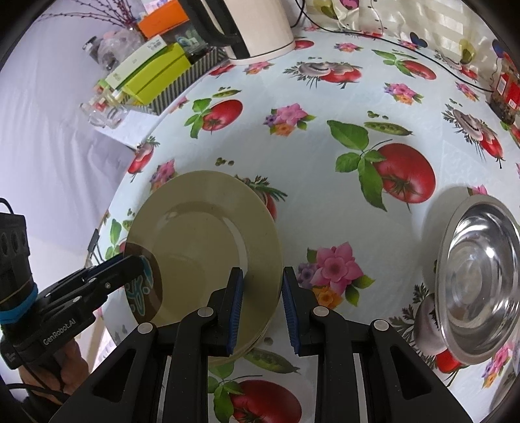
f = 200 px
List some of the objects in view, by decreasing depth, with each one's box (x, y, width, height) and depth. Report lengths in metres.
striped storage box: [126, 48, 101, 67], 0.341 m
green box: [123, 43, 68, 62], 0.300 m

